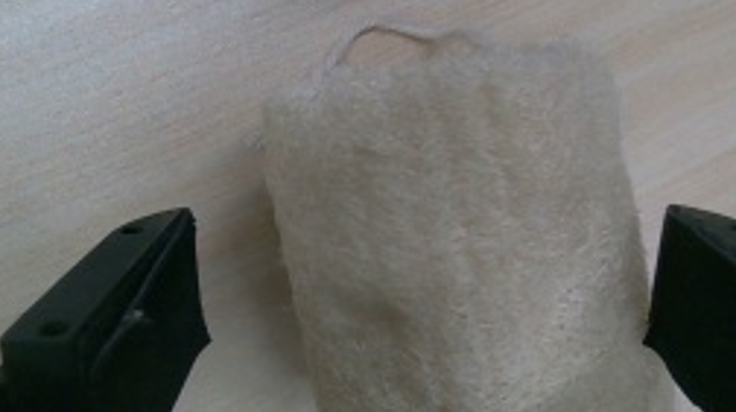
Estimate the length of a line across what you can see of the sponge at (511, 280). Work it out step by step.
Physical size ≈ 5.3 cm
Endpoints: (298, 321), (643, 256)
Size in the image = √((643 - 298)² + (321 - 256)²) = 351 px
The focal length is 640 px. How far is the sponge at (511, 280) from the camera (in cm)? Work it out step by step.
Depth = focal length · physical size / size in the image = 640 · 5.3 / 351 = 9.7 cm
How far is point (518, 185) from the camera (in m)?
0.089
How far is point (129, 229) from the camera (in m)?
0.092
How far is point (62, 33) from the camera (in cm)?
12.5
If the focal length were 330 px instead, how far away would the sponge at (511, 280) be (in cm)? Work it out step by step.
Depth = focal length · physical size / size in the image = 330 · 5.3 / 351 = 5.0 cm
